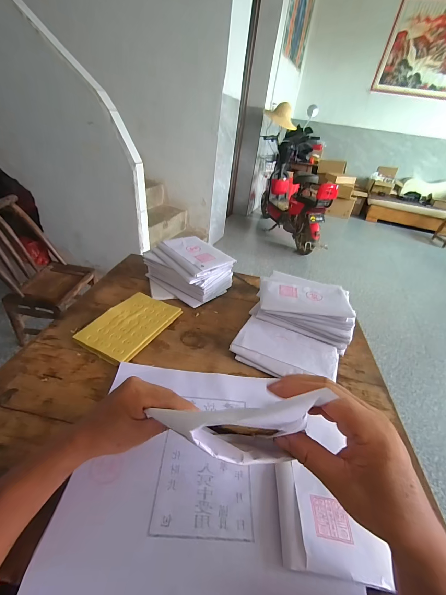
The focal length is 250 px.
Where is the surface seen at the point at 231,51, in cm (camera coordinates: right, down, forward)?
(5.6, -164.2, 170.4)

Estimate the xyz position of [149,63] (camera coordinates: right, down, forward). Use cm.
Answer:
(-55.7, -178.1, 193.7)

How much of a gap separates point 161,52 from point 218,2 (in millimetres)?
517

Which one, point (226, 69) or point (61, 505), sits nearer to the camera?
point (61, 505)

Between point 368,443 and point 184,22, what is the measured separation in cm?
253.9

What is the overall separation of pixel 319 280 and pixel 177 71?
2.003 m

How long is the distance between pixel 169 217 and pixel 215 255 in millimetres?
1669

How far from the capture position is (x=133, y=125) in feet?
7.209

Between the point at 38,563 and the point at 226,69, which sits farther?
the point at 226,69

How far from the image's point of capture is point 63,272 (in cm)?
140.0

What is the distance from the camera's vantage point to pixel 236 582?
0.865ft

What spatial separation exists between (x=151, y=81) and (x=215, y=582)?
2714 mm

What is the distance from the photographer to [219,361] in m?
0.506

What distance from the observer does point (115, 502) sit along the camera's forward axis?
11.90 inches

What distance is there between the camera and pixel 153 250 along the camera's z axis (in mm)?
683

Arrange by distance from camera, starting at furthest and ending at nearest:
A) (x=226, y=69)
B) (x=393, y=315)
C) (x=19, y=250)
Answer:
(x=393, y=315) > (x=226, y=69) > (x=19, y=250)

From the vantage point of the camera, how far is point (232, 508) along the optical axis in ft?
1.022

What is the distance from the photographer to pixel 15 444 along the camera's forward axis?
347 millimetres

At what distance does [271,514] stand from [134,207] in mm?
1446

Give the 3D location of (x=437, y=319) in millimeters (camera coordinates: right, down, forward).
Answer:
(1578, 165, 1870)

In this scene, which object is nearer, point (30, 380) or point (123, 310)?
point (30, 380)

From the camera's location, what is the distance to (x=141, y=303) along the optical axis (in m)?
0.612

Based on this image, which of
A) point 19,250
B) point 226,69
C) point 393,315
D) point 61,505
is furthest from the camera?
point 393,315
